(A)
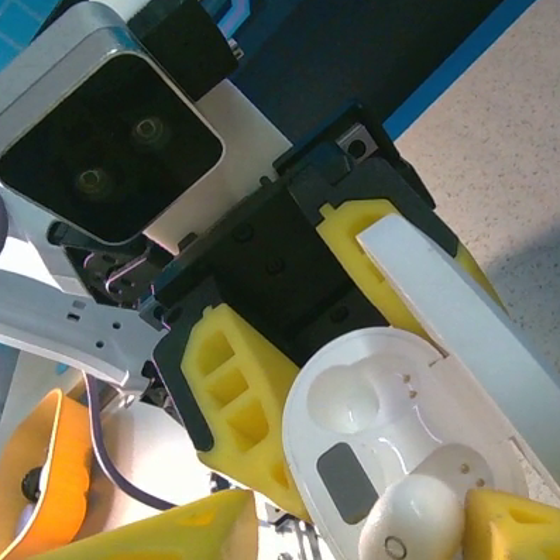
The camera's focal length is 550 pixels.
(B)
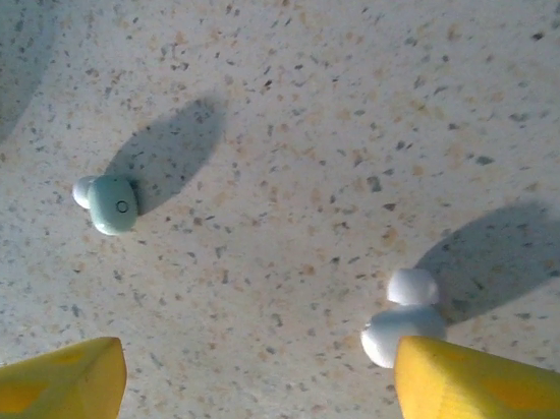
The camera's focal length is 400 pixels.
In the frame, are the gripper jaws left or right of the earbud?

Right.

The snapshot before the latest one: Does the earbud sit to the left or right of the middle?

Right.

